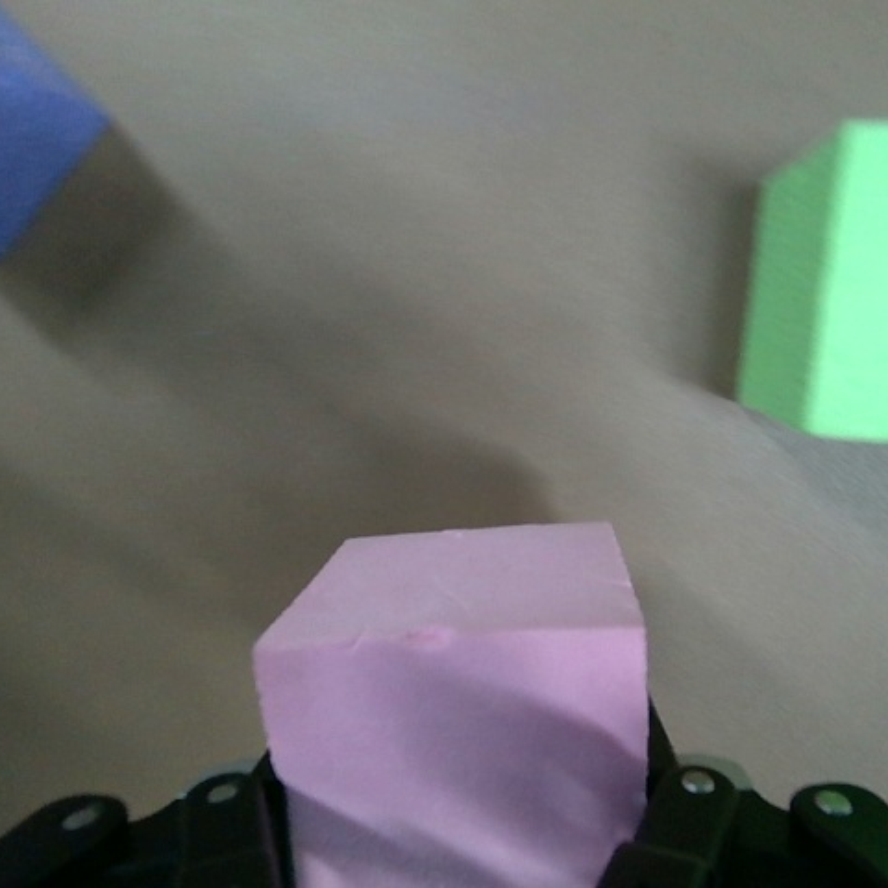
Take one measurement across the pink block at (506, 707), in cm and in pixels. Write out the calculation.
True size ≈ 5.9 cm
Opposite edges: (263, 716), (646, 703)
Apparent size = sqrt((646 - 263)^2 + (716 - 703)^2) = 383 px
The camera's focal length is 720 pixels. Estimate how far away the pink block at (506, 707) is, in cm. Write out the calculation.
Distance from the camera = focal length * true size / apparent size = 720 * 5.9 / 383 = 11.1 cm
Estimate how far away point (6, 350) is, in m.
0.216
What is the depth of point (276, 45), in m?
0.198
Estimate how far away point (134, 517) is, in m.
0.220
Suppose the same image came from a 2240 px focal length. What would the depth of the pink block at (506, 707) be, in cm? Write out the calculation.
Distance from the camera = focal length * true size / apparent size = 2240 * 5.9 / 383 = 34.5 cm
